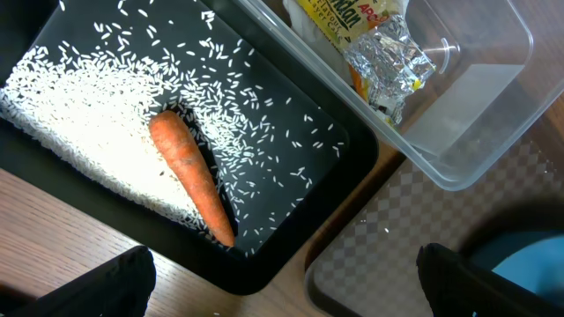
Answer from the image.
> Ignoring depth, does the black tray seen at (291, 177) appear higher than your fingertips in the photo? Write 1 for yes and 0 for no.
1.
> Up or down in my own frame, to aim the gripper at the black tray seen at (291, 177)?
For pointing at the black tray seen at (291, 177), the required vertical shift in the end effector's frame is down.
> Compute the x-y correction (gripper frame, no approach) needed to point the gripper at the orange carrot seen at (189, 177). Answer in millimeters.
The alignment correction needed for the orange carrot seen at (189, 177) in the gripper's own frame is 76 millimeters to the left and 44 millimeters down.
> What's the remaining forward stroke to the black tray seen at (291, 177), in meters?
Still 0.167 meters.
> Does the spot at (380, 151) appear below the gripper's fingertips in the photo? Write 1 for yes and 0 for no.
0.
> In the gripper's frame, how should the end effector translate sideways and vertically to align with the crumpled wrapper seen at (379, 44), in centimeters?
The gripper should go 7.3 centimeters to the right and 5.5 centimeters up.
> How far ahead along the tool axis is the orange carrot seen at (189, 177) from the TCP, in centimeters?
Approx. 13.2 centimeters.
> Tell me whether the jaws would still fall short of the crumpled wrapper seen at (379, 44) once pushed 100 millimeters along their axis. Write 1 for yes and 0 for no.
1
